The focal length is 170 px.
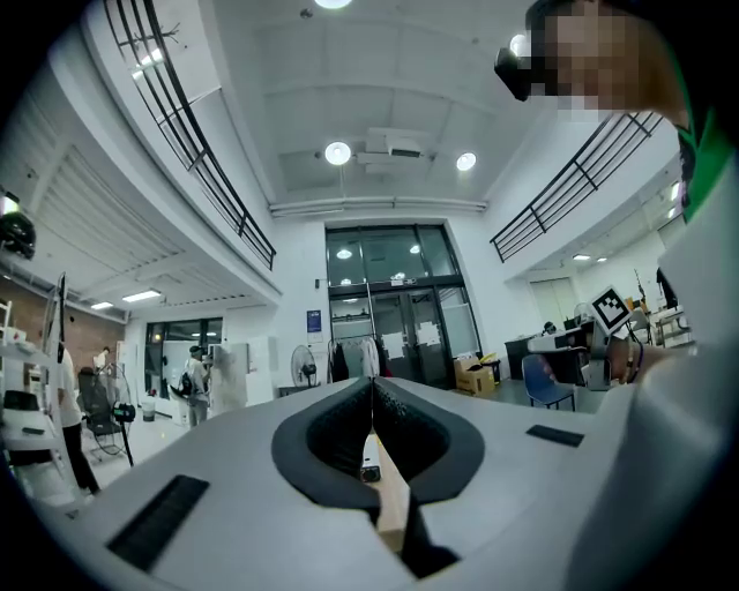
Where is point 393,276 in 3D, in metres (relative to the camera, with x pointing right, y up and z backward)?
(0.623, 0.421, -4.524)

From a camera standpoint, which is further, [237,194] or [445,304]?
[445,304]

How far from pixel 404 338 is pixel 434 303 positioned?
49.91 inches

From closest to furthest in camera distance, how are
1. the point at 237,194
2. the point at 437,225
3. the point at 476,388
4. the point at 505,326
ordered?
1. the point at 237,194
2. the point at 476,388
3. the point at 505,326
4. the point at 437,225

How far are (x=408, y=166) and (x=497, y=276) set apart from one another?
4.053m

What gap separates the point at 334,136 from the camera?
10.784 ft

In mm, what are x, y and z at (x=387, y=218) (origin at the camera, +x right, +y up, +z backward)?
(514, 2120, -4755)

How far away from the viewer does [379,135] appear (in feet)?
10.391

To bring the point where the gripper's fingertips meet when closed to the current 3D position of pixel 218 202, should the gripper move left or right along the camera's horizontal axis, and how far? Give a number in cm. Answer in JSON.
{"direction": "left", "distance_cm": 222.3}

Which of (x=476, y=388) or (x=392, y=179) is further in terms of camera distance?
(x=392, y=179)

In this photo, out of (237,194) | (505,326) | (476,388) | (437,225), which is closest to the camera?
(237,194)

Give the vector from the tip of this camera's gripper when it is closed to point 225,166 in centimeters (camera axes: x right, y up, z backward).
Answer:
(-242.4, 217.2, -192.5)

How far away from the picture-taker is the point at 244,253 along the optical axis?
2.219m

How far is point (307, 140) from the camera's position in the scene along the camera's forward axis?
10.626ft

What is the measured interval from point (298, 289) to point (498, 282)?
5.470m

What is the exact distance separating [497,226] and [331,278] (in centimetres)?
530.3

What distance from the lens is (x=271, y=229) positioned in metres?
4.079

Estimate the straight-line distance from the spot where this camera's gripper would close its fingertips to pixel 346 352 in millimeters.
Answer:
3806

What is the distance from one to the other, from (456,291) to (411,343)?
202.9 centimetres

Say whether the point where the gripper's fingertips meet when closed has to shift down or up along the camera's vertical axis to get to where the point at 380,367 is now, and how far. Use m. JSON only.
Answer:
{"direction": "down", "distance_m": 1.406}

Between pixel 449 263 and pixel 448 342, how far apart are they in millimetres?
2316

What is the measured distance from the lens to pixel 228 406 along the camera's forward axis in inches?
96.33

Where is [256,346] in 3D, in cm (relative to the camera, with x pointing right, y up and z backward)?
(-220.1, -107.0, -298.1)

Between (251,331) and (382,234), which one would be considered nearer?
(251,331)

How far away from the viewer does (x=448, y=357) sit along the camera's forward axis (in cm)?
394.9

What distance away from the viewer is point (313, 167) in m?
3.982

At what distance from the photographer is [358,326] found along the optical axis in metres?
4.008
